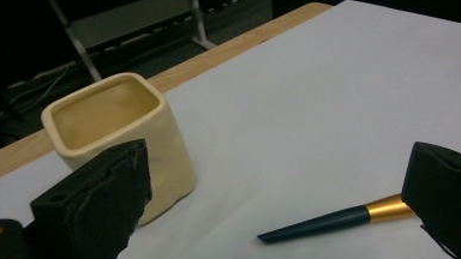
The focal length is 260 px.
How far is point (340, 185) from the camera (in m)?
0.27
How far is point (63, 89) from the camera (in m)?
1.63
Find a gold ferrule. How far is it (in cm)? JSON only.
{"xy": [389, 209], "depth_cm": 22.9}
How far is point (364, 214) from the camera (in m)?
0.23
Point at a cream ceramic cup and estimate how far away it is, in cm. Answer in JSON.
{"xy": [114, 113], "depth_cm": 24.9}
